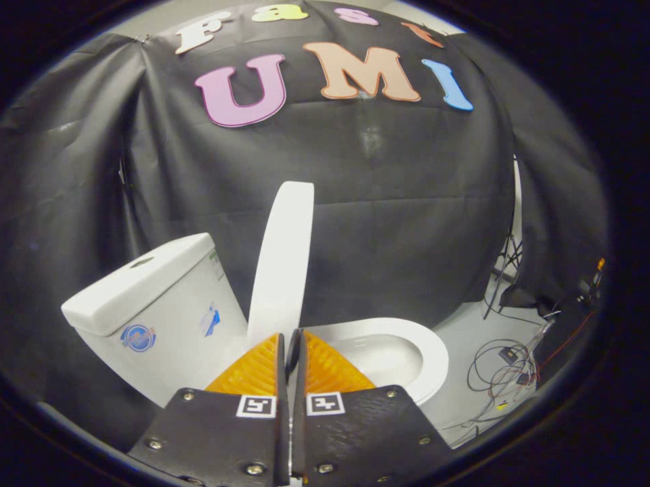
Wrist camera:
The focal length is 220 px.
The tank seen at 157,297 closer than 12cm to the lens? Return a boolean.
false
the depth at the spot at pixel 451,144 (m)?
around 0.615m
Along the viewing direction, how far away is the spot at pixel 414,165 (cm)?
around 64.5cm
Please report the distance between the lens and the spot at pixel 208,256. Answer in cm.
around 41.2cm
